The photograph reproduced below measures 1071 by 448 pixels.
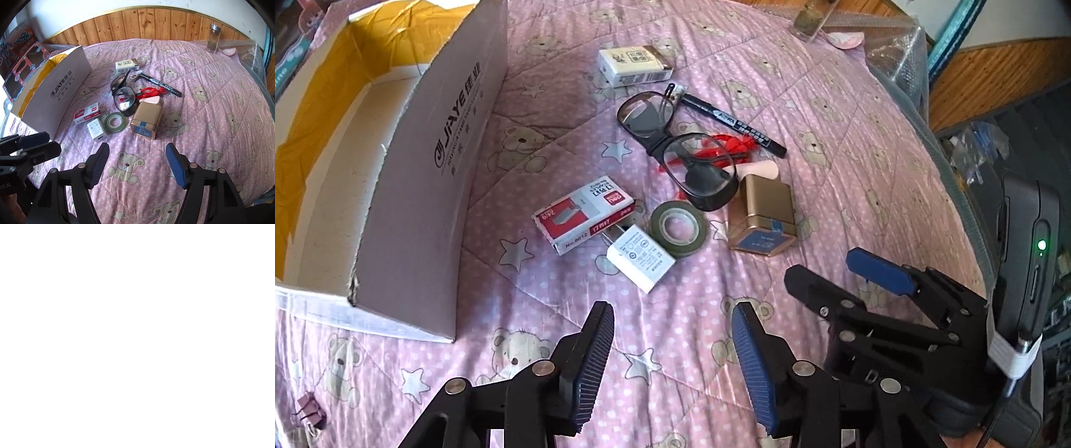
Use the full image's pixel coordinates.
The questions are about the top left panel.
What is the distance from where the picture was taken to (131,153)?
195 millimetres

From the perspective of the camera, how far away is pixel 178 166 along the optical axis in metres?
0.077

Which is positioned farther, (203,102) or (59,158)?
(203,102)

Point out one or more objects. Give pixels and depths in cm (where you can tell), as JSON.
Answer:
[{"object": "toy box", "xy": [19, 55]}, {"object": "gold tin", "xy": [146, 118], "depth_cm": 18.3}]

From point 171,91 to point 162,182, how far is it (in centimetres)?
21.3

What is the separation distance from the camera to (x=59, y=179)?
55mm

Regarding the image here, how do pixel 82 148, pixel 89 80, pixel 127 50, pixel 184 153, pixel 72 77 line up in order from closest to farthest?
pixel 184 153 → pixel 82 148 → pixel 72 77 → pixel 89 80 → pixel 127 50

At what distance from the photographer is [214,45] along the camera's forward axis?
0.377 metres

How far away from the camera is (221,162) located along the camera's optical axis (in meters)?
0.156

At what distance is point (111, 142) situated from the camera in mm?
210

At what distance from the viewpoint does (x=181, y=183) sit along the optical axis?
0.064 m

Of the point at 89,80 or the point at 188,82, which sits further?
the point at 89,80

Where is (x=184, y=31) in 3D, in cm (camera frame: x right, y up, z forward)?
(28.0, 50.9, 43.2)

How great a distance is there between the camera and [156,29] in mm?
463

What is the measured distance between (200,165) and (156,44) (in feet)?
1.849

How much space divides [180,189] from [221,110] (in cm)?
22.3

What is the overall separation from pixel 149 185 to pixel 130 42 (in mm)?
636

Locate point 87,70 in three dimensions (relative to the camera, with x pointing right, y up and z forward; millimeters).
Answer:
(-190, 177, 341)
